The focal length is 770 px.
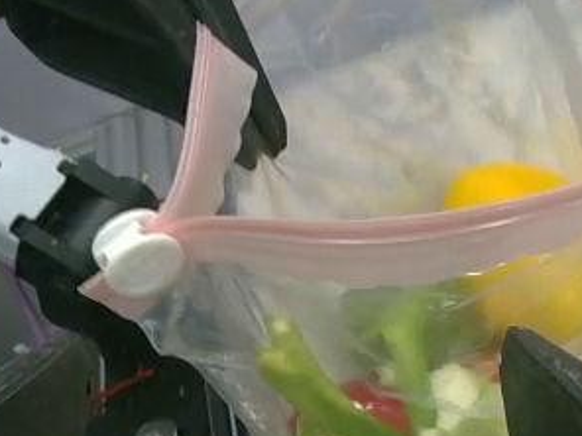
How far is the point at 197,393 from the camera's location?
0.515 m

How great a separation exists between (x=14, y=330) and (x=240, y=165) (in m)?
0.474

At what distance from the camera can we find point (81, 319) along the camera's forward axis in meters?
0.486

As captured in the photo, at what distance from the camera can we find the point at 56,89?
0.750 meters

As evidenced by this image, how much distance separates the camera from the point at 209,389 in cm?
51.7

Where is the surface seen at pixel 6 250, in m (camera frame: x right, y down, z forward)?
(-0.167, 0.019, 0.460)

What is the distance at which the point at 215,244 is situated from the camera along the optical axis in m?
0.157

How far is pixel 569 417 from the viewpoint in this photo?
10.3 cm

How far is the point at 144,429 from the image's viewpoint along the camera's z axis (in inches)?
20.05

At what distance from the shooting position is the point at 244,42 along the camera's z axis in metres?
0.196

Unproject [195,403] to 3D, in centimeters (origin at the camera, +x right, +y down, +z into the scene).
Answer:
(-6.3, 12.3, 51.0)

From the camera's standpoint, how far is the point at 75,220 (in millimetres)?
456

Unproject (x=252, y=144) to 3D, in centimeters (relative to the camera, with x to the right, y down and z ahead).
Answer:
(-1.0, -1.9, 20.1)

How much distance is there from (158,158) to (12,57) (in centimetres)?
16.1
